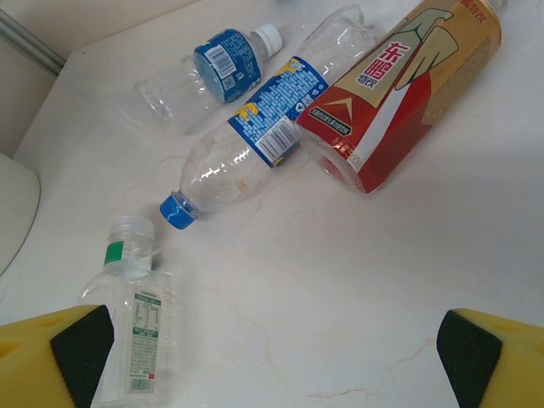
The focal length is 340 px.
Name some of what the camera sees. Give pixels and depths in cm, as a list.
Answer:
- worktop (357, 281): 22.9 cm
- red-labelled bottle (399, 94): 20.5 cm

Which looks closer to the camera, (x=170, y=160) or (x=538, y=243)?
(x=538, y=243)

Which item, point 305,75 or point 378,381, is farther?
point 305,75

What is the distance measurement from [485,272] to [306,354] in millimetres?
123

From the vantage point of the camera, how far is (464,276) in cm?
20.1

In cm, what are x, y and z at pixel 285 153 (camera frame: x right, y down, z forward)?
(1.2, -4.2, 27.8)

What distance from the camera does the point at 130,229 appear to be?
0.30m

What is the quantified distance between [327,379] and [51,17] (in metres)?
0.75

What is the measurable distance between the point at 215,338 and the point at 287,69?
0.22m

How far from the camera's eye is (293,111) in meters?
0.26

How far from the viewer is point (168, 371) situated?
0.26 meters

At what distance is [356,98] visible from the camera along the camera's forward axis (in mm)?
213

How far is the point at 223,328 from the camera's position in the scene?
0.26 m

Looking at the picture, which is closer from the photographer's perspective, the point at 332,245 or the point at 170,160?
the point at 332,245

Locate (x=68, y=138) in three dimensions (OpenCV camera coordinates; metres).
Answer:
(-0.322, -0.104, 0.527)

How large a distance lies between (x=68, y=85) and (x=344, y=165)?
0.62 metres

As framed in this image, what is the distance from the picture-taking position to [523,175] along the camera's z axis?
0.21 metres

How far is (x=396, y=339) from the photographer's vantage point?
0.20 metres
